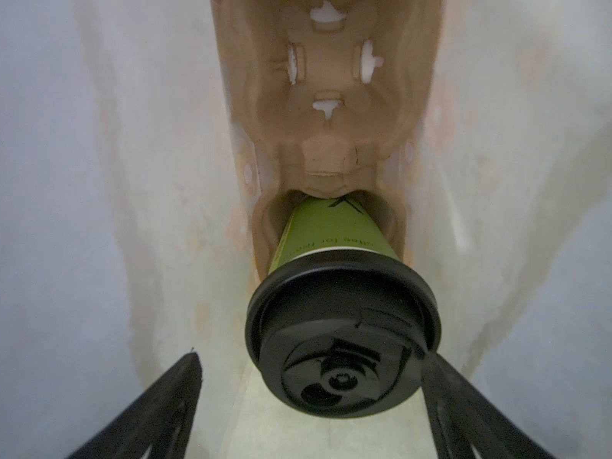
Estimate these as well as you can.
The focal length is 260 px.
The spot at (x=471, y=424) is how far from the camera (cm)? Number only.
7
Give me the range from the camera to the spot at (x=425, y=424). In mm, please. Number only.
202
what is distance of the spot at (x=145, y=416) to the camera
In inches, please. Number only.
3
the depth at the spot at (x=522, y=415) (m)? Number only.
0.23
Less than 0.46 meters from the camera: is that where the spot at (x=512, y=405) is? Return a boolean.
true
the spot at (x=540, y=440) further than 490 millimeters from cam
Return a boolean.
false
